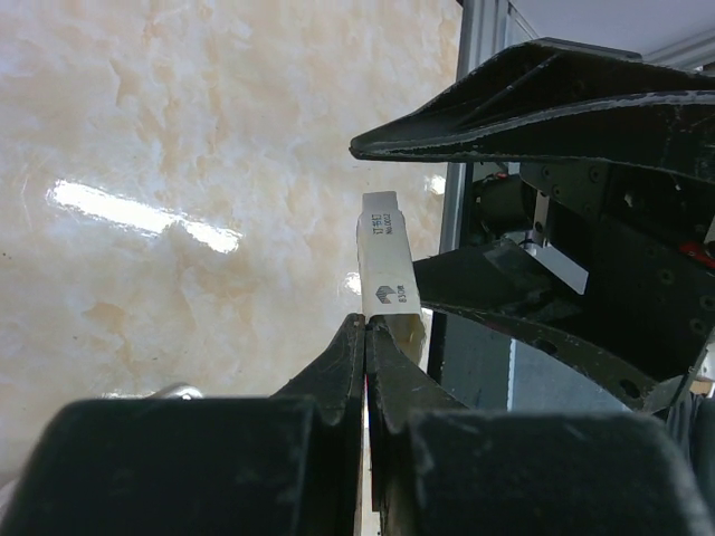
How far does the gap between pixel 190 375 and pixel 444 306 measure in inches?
6.76

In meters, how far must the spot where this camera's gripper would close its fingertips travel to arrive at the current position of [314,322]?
0.19

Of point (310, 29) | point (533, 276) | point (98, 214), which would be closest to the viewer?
point (533, 276)

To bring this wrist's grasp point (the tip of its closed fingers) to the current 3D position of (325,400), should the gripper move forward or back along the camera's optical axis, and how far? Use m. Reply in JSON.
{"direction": "back", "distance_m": 0.072}

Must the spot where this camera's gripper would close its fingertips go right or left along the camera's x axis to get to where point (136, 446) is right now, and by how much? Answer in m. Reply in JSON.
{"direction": "left", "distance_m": 0.018}

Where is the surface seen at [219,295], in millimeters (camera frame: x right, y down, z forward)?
(-95, 18, 288)

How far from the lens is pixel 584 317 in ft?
0.57

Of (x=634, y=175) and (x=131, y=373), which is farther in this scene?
(x=131, y=373)

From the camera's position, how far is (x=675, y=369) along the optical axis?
0.15 meters

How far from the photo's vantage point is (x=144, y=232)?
0.26 metres

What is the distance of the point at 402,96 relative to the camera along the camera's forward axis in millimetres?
430

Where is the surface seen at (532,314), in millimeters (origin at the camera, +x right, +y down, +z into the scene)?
(70, 19, 180)

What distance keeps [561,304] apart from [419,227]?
0.25 meters

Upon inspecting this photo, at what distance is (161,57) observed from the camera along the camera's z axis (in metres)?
0.28

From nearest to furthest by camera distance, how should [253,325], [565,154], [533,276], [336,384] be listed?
[336,384] → [565,154] → [533,276] → [253,325]

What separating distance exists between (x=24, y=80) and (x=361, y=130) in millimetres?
240

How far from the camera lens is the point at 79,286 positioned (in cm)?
23.6

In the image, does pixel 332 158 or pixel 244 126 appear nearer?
pixel 244 126

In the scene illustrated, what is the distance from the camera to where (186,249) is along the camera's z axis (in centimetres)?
27.6

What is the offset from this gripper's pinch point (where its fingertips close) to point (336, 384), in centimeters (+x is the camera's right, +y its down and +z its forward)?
(-0.6, 0.4, -6.3)

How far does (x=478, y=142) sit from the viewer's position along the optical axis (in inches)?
5.55

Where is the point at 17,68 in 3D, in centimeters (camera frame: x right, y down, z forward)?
(-18.1, -10.5, 22.6)

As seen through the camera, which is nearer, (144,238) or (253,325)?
(144,238)

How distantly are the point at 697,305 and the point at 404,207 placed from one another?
0.963 feet

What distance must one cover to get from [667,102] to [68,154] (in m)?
0.27

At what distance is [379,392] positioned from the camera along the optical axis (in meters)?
0.08

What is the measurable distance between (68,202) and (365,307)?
197mm
